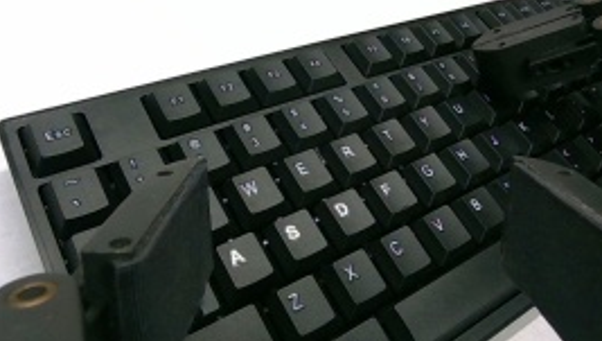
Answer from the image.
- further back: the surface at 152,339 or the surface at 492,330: surface at 492,330
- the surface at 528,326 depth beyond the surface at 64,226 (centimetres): 3.6
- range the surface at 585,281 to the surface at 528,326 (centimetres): 10.9
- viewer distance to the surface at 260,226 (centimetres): 15.2
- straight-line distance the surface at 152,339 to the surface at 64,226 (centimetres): 7.9
